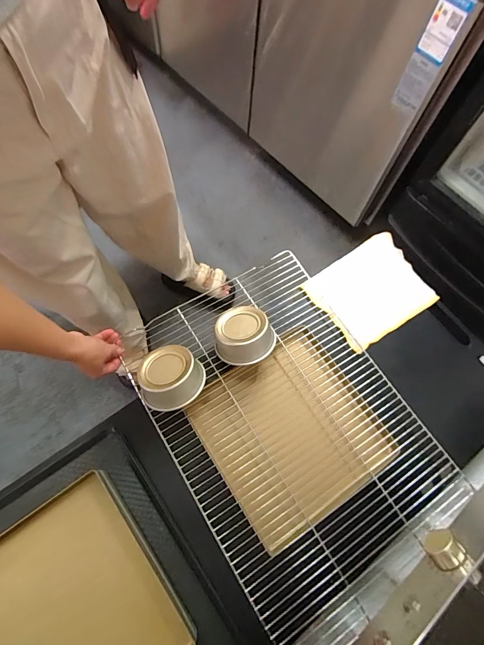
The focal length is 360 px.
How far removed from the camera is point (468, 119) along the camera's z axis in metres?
0.832

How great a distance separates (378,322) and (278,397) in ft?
0.850

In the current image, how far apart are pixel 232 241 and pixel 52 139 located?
2.835 ft

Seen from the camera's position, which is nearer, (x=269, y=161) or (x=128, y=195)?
(x=128, y=195)

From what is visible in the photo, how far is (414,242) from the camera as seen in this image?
3.456 ft

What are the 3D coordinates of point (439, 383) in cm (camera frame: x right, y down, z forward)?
(42.4, 13.2, 76.4)

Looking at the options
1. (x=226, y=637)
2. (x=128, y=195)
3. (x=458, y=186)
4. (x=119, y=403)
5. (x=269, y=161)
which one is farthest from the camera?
(x=269, y=161)

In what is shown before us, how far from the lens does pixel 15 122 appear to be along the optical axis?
0.428 meters

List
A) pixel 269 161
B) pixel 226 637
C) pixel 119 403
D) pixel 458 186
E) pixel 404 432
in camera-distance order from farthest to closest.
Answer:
1. pixel 269 161
2. pixel 119 403
3. pixel 458 186
4. pixel 404 432
5. pixel 226 637

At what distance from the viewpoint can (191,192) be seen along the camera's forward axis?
4.641 ft

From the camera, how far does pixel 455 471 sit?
61.6cm

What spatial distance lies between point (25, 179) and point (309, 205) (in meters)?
1.104

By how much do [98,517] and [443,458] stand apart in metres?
0.577

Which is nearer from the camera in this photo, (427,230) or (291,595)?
(291,595)

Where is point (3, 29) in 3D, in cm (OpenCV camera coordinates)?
(-22.6, -27.8, 33.8)

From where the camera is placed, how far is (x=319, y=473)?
60.9 cm

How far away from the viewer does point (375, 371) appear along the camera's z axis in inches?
26.28

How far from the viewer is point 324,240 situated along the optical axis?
1337mm

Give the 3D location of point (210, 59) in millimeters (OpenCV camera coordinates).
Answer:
(-134, -1126, 1527)

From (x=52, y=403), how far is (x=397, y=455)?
95.8 cm

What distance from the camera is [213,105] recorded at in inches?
61.04

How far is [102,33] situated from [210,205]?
935 mm
